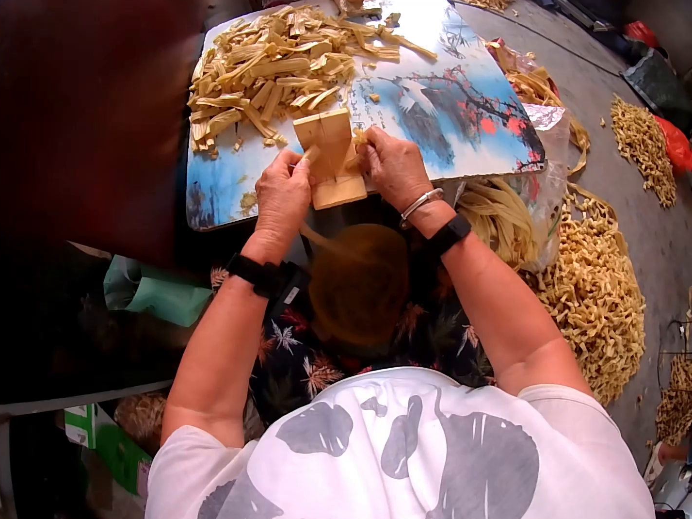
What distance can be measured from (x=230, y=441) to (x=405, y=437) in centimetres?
17.2

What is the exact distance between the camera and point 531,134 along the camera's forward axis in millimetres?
407

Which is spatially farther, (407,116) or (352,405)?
(407,116)

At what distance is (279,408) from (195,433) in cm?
21.7

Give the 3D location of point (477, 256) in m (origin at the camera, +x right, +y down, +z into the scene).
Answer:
(0.141, -0.005, 0.300)

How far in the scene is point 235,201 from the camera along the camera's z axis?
416 millimetres

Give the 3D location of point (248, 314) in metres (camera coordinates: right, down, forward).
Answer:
(-0.100, 0.056, 0.292)

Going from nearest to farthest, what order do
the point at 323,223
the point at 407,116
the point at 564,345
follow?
the point at 564,345 < the point at 407,116 < the point at 323,223

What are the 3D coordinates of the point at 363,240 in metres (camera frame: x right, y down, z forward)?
(0.043, -0.045, 0.721)

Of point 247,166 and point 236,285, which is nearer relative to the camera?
point 236,285

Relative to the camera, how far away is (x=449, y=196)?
61.6 centimetres

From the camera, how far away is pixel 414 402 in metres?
0.28

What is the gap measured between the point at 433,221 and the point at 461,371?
0.26m

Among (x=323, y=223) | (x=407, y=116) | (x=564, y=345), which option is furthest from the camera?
(x=323, y=223)

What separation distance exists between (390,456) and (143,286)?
22.82 inches

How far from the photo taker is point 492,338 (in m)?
0.29

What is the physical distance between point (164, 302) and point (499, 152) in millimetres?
796

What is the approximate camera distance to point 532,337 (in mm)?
256

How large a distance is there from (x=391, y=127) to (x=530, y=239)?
0.45 metres

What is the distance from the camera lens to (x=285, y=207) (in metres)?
0.32

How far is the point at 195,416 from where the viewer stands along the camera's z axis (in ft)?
0.77

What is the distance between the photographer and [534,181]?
556mm

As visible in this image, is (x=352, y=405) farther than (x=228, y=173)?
No
